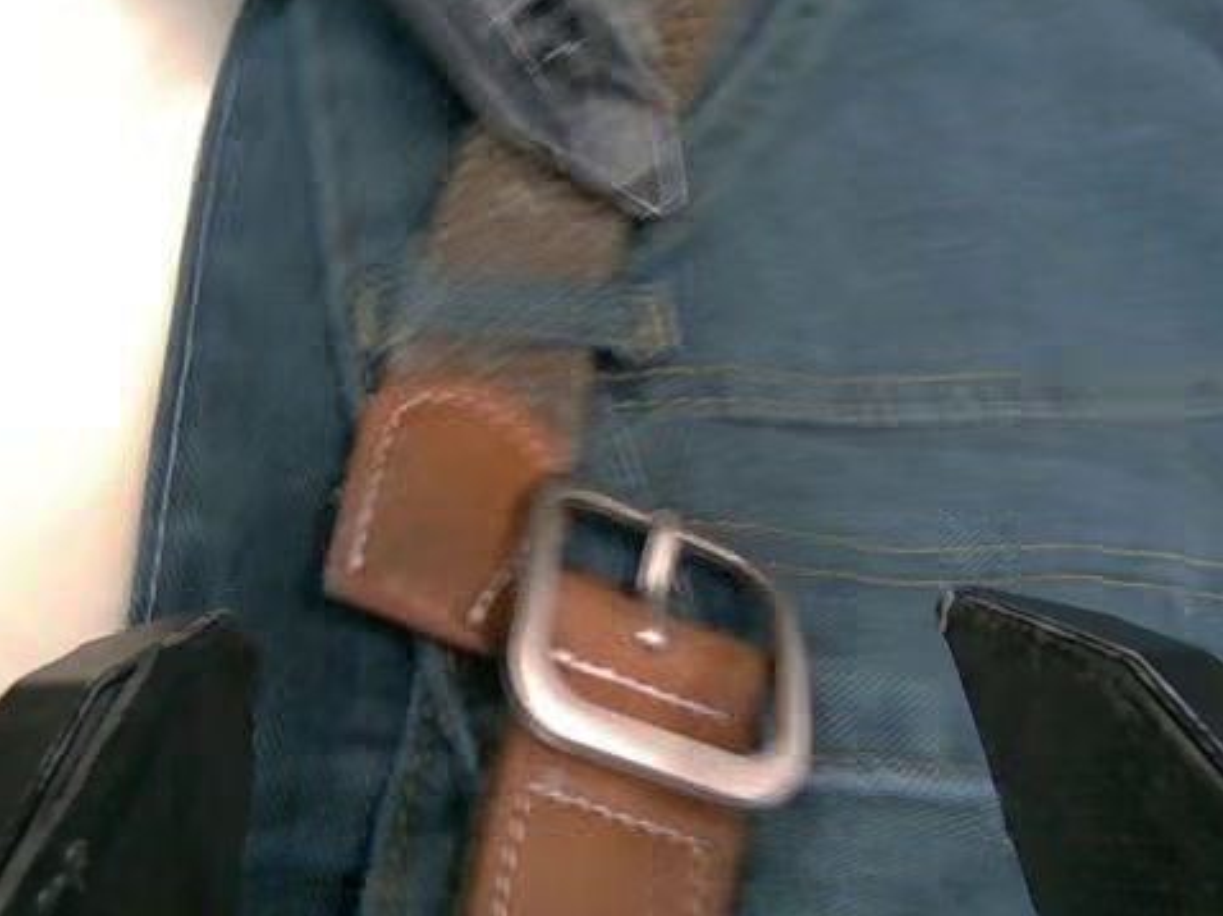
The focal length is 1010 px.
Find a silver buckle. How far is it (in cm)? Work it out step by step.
Location: (761, 779)
Opposite edges: (518, 599), (807, 696)
Size in pixels = sqrt((807 - 518)**2 + (696 - 599)**2) = 305 px
True size ~ 3.8 cm
Distance from the camera = focal length * true size / size in pixels = 1010 * 3.8 / 305 = 12.6 cm
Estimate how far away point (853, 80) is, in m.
0.205
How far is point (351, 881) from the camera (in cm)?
11.7
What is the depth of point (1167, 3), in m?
0.250
